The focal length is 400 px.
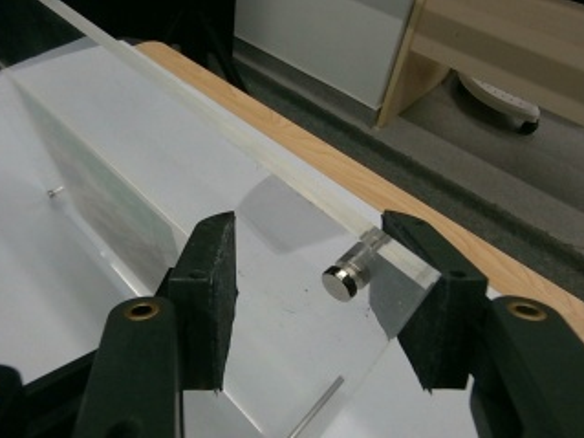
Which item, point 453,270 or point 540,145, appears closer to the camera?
point 453,270

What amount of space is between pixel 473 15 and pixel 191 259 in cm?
137.2

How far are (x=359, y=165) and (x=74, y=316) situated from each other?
345mm

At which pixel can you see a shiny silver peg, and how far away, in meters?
(343,281), 0.087 meters

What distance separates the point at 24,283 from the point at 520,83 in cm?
133.4

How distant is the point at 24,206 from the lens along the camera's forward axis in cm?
36.8

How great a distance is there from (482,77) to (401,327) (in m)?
1.383

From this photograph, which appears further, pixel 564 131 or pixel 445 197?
pixel 564 131

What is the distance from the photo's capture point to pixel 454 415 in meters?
0.291

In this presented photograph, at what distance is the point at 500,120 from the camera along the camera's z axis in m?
1.716

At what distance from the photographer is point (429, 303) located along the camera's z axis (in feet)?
0.257

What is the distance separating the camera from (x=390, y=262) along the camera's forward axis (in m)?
0.077

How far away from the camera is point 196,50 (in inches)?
61.07

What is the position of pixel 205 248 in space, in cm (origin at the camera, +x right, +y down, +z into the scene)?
(-1.8, 0.6, 8.4)

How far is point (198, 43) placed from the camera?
1.537 m

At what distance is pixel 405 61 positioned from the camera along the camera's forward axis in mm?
1393

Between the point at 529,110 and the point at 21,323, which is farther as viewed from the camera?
the point at 529,110

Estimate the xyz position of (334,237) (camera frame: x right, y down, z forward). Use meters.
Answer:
(0.009, 0.004, 0.089)
